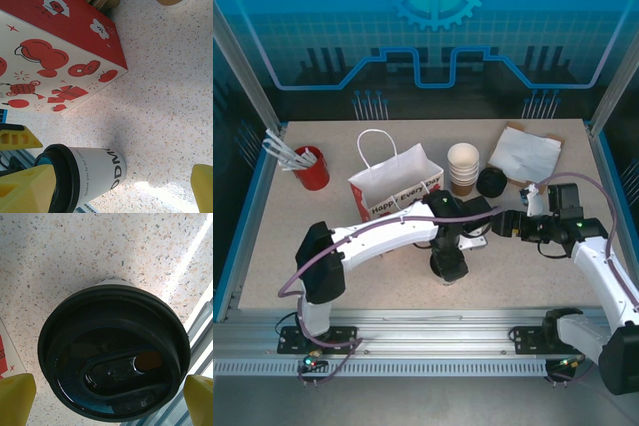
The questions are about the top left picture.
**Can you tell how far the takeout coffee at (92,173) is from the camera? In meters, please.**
0.216

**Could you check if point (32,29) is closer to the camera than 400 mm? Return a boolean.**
True

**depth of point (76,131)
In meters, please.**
0.381

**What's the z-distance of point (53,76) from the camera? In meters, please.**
0.272

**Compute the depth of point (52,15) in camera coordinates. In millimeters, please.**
214

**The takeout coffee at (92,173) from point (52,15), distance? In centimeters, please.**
19.8

